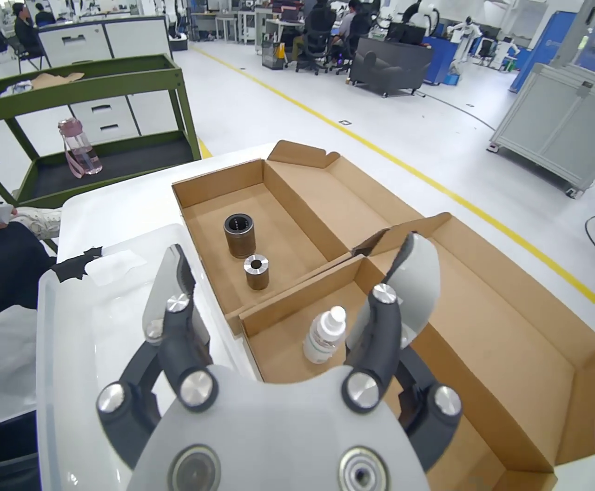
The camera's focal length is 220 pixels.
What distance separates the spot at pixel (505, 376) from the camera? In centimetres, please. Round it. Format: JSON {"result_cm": 24}
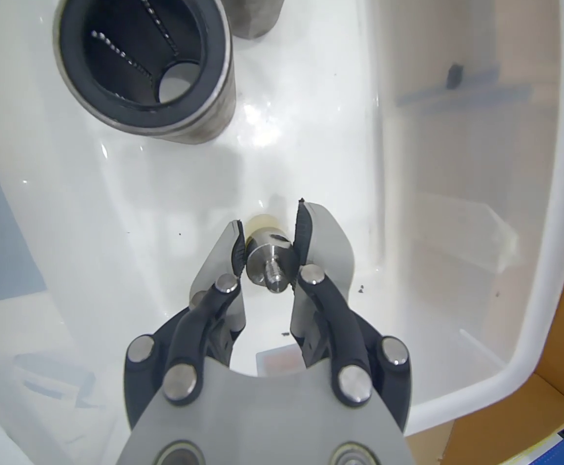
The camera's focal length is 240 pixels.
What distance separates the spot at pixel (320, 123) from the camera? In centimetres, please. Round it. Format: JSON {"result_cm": 14}
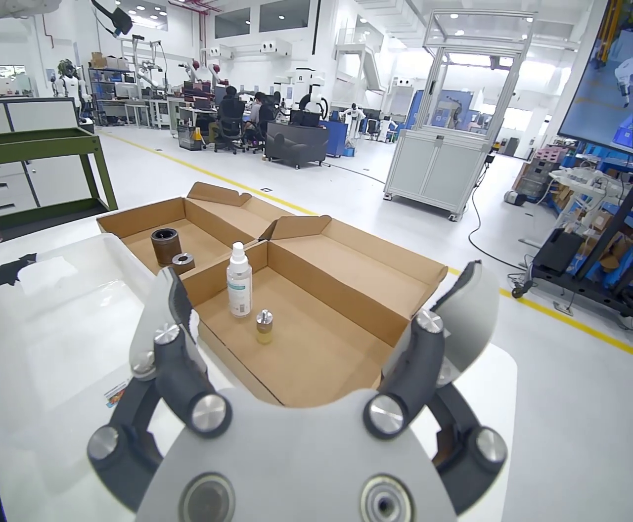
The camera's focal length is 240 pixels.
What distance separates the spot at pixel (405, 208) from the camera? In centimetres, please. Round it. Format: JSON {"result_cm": 270}
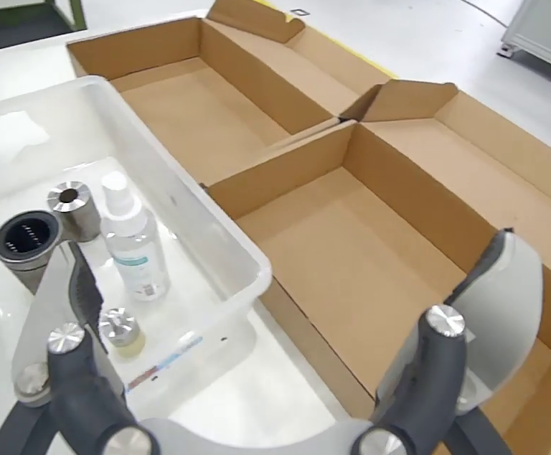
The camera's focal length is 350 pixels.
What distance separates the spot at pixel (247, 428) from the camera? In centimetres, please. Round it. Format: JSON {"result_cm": 26}
